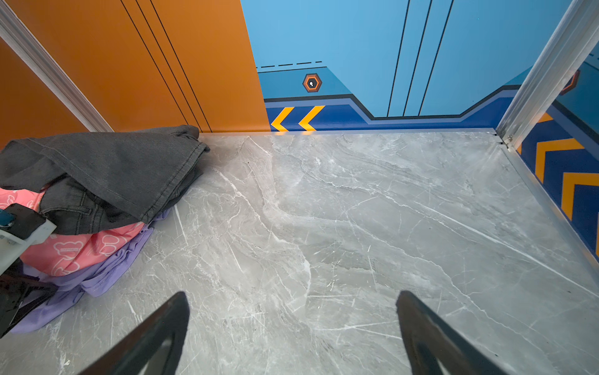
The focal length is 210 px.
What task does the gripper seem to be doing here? Possibly handling or sorting clothes
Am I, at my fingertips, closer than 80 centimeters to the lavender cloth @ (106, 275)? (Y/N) Y
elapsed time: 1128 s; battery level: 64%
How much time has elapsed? The elapsed time is 1128 seconds.
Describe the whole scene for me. A gripper's two dark fingers reach in from the bottom edge over a mostly empty grey marbled surface. A pile of dark, pink and purple fabric lies on the left, with another device partly in view beside it. Orange and blue panels with printed lines and arrow shapes stand around the back and sides.
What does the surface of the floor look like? It is grey with pale, marble-like veins running across it.
